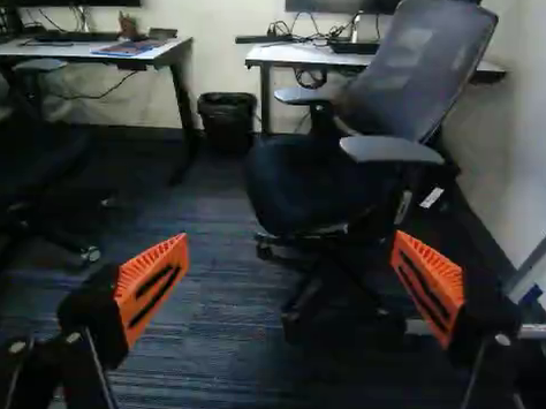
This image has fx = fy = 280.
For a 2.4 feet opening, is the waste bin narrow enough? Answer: yes
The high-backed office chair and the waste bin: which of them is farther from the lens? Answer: the waste bin
